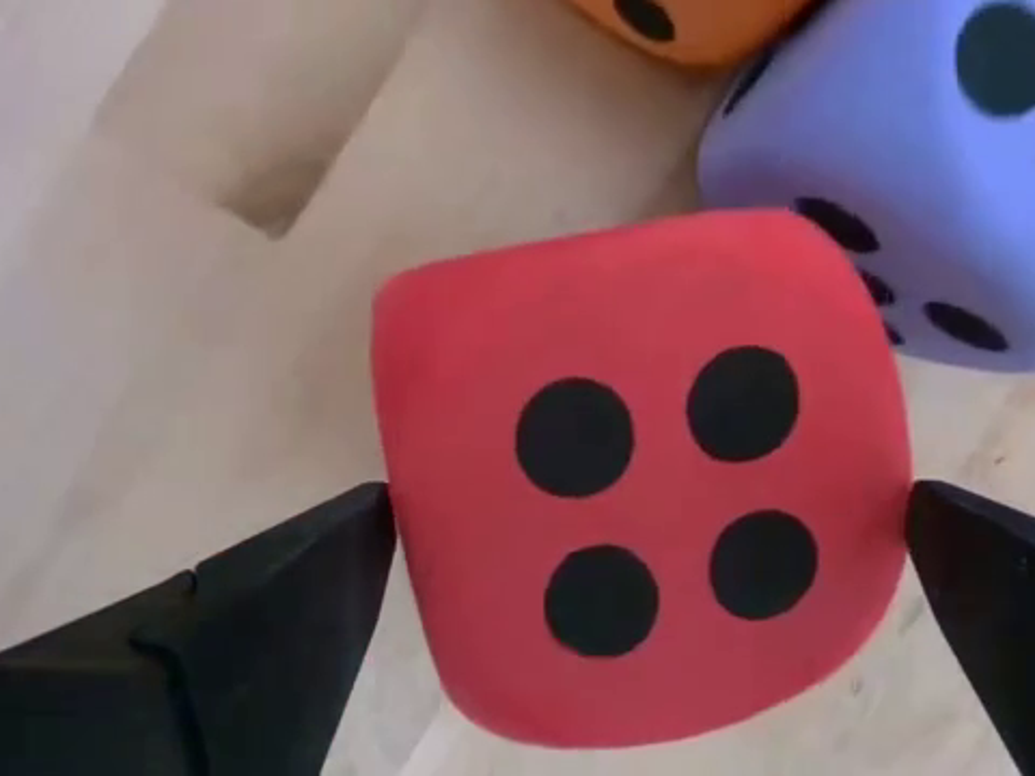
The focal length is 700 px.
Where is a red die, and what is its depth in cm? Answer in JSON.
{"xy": [643, 507], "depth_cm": 10.2}
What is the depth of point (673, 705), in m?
0.11
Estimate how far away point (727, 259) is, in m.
0.10
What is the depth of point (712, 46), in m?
0.15
